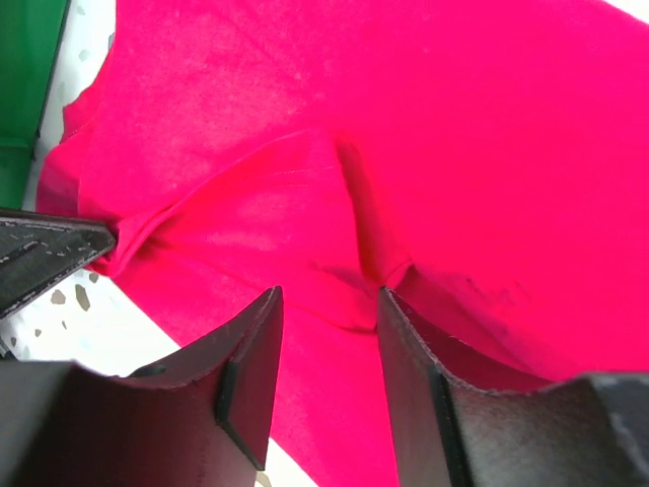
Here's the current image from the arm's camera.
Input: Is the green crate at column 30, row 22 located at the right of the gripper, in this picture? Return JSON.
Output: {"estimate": false}
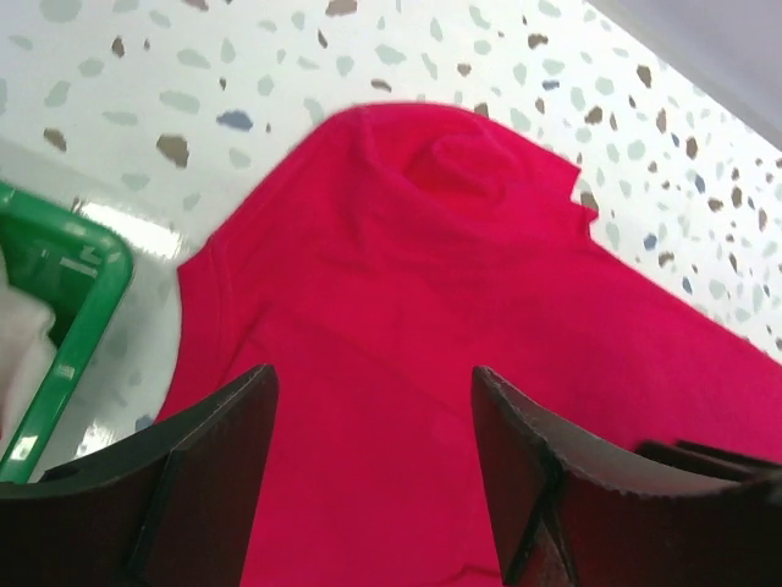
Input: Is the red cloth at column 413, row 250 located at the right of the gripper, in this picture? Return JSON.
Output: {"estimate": true}
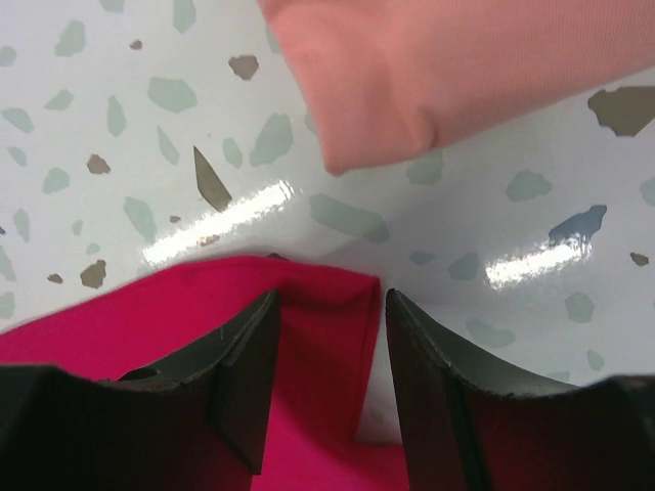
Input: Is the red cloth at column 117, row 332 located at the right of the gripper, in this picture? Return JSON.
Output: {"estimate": false}
